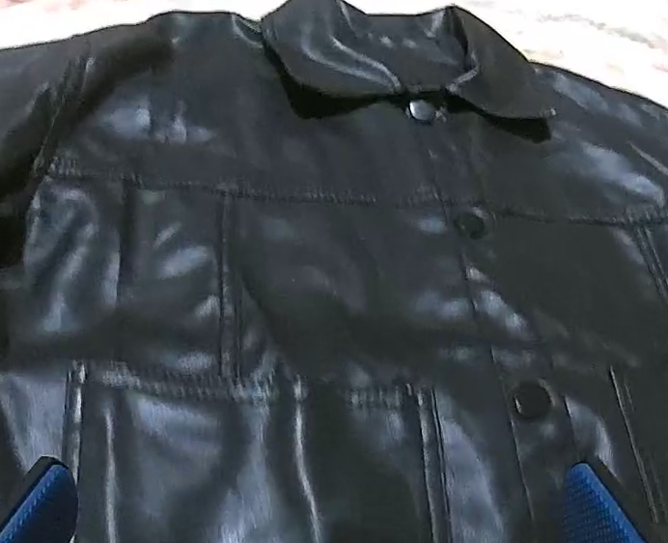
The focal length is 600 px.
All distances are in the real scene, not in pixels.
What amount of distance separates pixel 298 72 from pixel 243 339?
0.618 ft

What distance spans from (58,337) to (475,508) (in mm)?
170

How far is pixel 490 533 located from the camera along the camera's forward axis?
7.61 inches

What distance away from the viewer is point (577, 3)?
62.6 cm

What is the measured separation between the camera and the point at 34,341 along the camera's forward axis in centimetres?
21.0

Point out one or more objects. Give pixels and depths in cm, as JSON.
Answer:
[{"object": "black leather jacket", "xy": [316, 385], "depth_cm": 21.4}]

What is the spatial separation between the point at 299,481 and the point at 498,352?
106 millimetres

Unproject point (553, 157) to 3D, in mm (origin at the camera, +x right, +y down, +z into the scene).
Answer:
(144, -76, 368)

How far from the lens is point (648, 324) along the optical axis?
0.938 feet

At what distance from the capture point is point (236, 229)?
0.273 m

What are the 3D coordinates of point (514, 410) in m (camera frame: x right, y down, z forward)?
(0.072, 0.054, 0.225)

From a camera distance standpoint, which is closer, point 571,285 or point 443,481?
point 443,481

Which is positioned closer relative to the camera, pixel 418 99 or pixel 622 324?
pixel 622 324

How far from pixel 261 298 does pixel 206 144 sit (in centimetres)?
10.4

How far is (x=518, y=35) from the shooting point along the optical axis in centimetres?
50.5

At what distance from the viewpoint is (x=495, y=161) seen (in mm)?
351

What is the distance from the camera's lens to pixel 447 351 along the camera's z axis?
9.53 inches

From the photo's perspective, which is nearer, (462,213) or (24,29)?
(462,213)
